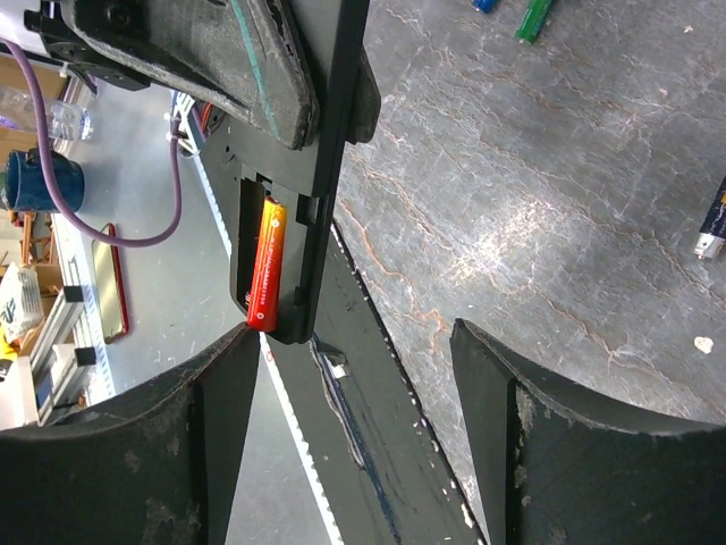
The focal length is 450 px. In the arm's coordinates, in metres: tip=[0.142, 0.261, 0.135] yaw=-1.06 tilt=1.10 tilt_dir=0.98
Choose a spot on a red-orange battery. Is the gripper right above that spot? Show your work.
Red-orange battery: pixel (268, 261)
Where the gripper would land: (505, 311)
Error right in the picture ≈ -0.010 m
Error up in the picture ≈ 0.021 m
Picture right, in the arm's axes = (cos(yaw), sin(yaw)) = (cos(-1.06), sin(-1.06)) = (0.489, -0.872)
Picture up, in the arm's axes = (-sin(yaw), cos(yaw)) = (0.872, 0.489)
Move = error right * picture right + error up * picture up = -0.010 * (0.489, -0.872) + 0.021 * (0.872, 0.489) = (0.013, 0.019) m
Target = tip + move = (0.142, 0.261) + (0.013, 0.019) = (0.155, 0.280) m
Distance to move = sqrt(0.013^2 + 0.019^2) = 0.023 m
Lined up (within 0.02 m)? 0.023 >= 0.02, so no
